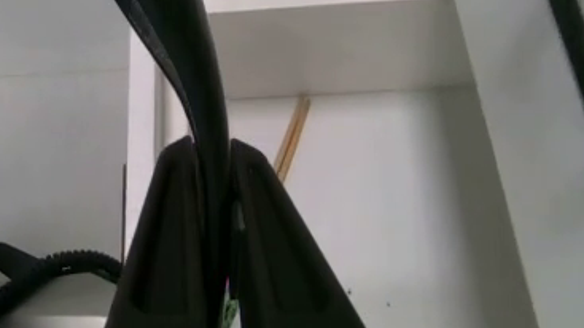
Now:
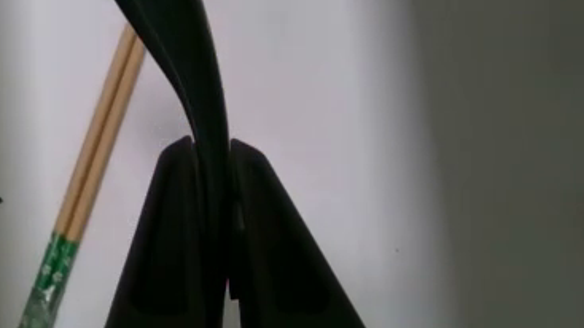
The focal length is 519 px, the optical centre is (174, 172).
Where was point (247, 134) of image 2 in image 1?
[350, 206]
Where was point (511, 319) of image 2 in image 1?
[519, 319]
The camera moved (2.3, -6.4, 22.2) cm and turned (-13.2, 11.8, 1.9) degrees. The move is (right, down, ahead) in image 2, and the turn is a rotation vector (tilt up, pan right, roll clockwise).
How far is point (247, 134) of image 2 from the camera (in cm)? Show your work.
Same point in image 1: (350, 206)
Lens distortion: small
With the camera's turn undone = (350, 206) rotated by (13.2, -11.8, -1.9) degrees = (237, 82)
Disparity in y = 82 − 134 = -52 px
Pixels from centre = 82 − 172 = -90 px
Depth = (focal length × move down − pixels from centre × move ahead) / disparity = (519 × (-6.4) − (-90) × 22.2) / (-52) = (-3321.6 − (-1998)) / (-52) = -1323.6 / (-52) = 25.5 cm
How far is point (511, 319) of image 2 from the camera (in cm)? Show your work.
Same point in image 1: (519, 319)
Lens distortion: small
With the camera's turn undone = (519, 319) rotated by (13.2, -11.8, -1.9) degrees = (376, 179)
Disparity in y = 179 − 319 = -140 px
Pixels from centre = 179 − 172 = 7 px
Depth = (focal length × move down − pixels from centre × move ahead) / disparity = (519 × (-6.4) − 7 × 22.2) / (-140) = (-3321.6 − 155.4) / (-140) = -3477 / (-140) = 24.8 cm
